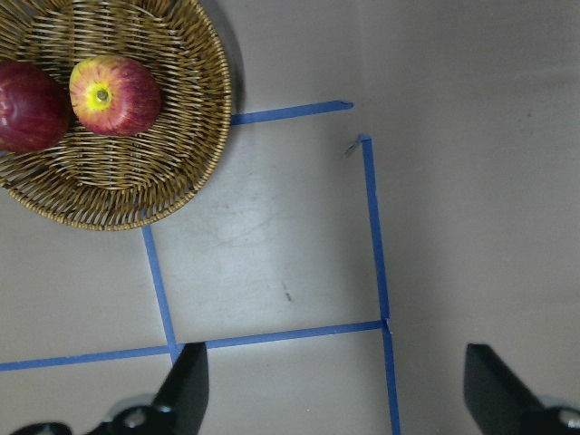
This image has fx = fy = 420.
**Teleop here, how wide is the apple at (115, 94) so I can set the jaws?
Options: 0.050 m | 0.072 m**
0.072 m

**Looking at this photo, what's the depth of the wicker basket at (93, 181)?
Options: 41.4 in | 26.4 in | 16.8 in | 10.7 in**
16.8 in

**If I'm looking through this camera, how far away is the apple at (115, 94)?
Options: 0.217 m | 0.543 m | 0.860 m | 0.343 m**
0.343 m

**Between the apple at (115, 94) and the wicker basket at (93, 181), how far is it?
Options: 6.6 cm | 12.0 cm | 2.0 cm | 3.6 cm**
12.0 cm

